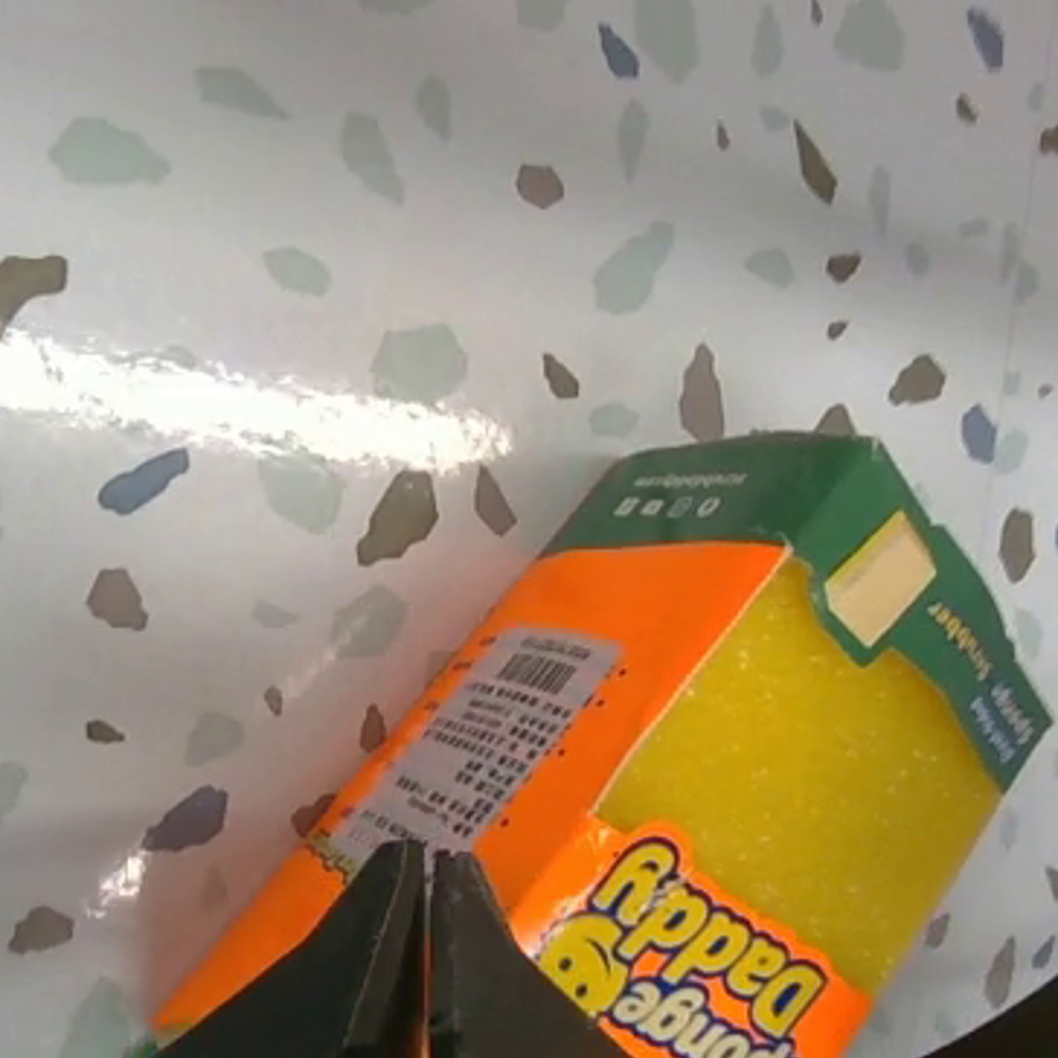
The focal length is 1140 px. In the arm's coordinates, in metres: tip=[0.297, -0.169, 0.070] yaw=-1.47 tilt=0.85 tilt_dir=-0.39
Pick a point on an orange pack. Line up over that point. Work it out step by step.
Orange pack: at (725, 745)
Going straight down, the gripper lands at: (277, 785)
Offset right in the image ~ 0.045 m
Offset up in the image ~ 0.014 m
Image right, in the arm's axes = (cos(yaw), sin(yaw)) = (cos(-1.47), sin(-1.47)) = (0.101, -0.995)
Image up, in the arm's axes = (-sin(yaw), cos(yaw)) = (0.995, 0.101)
Move = offset right * image right + offset up * image up = 0.045 * (0.101, -0.995) + 0.014 * (0.995, 0.101) = (0.018, -0.043) m
New position = tip + move = (0.297, -0.169) + (0.018, -0.043) = (0.315, -0.212) m
Distance to move = sqrt(0.018**2 + (-0.043)**2) = 0.047 m
Lined up to begin with (within 0.02 m)? 0.047 >= 0.02, so no
